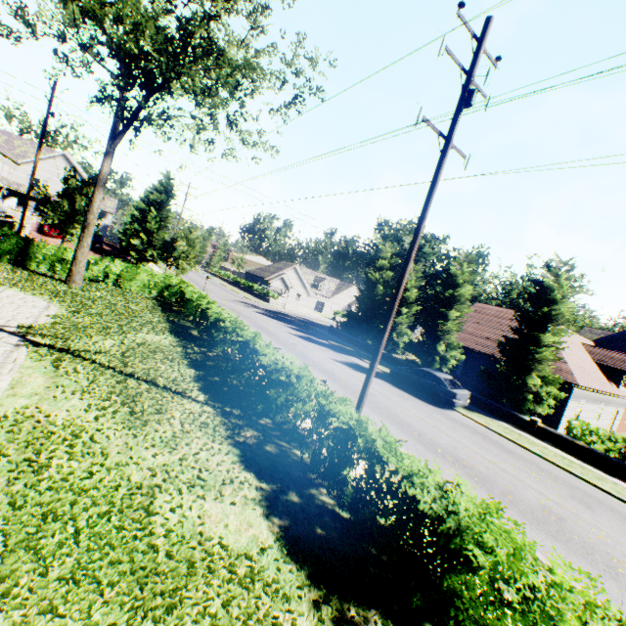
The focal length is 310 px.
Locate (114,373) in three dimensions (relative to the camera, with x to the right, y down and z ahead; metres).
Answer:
(-5.93, 1.80, 9.38)

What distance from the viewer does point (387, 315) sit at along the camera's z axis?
8.48 meters

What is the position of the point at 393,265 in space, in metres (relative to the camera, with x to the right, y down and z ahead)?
(8.17, -4.80, 31.69)

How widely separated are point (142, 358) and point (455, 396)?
15.5 m

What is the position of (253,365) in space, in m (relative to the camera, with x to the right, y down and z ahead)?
(-2.06, 1.82, 10.90)

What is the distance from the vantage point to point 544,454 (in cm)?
1455

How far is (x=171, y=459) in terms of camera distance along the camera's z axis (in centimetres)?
640

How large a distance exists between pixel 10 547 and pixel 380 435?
5797 millimetres

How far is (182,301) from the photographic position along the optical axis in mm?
21016

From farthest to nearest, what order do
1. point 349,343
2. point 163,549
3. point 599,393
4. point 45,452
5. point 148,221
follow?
point 148,221 > point 349,343 > point 599,393 > point 45,452 > point 163,549

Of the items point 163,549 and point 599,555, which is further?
point 599,555

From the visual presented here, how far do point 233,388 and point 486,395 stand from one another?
17454 millimetres

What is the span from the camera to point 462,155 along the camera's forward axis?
28.7 feet

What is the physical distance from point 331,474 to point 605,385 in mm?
28523

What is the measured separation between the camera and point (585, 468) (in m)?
14.4

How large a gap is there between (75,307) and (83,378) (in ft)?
26.5

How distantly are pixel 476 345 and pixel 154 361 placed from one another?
23569 millimetres

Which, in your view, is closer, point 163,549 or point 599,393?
point 163,549

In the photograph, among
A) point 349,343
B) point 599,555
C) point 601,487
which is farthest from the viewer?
point 349,343

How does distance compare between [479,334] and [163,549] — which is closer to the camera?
[163,549]

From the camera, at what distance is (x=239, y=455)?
23.8ft

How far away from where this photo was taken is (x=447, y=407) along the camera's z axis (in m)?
18.2

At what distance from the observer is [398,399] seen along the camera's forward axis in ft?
54.0
